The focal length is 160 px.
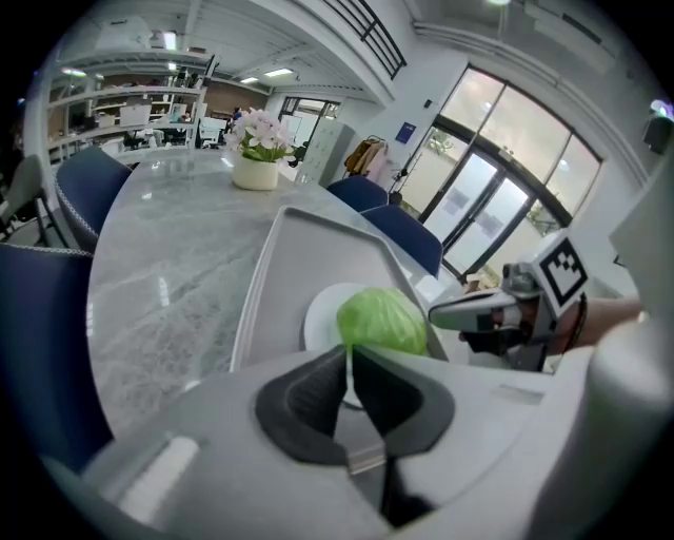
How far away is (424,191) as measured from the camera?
10.031 feet

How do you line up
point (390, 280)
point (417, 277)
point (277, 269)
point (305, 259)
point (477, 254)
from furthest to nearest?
1. point (477, 254)
2. point (417, 277)
3. point (390, 280)
4. point (305, 259)
5. point (277, 269)

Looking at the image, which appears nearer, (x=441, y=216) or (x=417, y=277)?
(x=417, y=277)

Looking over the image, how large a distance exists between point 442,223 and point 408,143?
1874 millimetres

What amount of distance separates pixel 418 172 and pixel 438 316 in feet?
12.570

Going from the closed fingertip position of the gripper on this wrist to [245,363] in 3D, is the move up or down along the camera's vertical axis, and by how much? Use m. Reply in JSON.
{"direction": "down", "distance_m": 0.033}

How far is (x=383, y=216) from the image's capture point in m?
0.595

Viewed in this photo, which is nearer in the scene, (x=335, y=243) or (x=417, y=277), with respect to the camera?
(x=335, y=243)

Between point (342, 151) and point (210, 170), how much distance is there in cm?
398.8

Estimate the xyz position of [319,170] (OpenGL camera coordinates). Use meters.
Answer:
(-0.604, 2.397, -3.528)

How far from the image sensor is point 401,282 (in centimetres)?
31.2

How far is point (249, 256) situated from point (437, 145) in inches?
160.58

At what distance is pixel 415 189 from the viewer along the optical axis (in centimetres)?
313.9

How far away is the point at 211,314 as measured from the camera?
134mm

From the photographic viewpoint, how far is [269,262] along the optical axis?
20.6 centimetres

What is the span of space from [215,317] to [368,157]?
138.37 inches

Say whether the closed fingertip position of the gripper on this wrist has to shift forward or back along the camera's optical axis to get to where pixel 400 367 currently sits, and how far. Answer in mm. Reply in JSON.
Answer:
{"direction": "back", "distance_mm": 40}

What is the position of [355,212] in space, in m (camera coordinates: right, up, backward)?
(0.044, 0.212, -0.590)

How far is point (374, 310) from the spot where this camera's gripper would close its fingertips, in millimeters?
37

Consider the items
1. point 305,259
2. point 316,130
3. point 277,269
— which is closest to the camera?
point 277,269

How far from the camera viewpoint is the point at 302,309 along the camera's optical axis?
0.185 metres

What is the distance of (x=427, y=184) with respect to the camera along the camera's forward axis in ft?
9.775

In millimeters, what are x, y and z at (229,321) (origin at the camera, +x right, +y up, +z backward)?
(-121, -56, -140)

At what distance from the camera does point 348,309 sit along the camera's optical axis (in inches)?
5.83

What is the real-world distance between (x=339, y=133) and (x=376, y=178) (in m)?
1.392

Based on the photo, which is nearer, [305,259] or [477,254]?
[305,259]

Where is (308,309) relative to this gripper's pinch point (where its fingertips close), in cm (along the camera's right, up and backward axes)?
(-5.2, 0.2, -7.8)
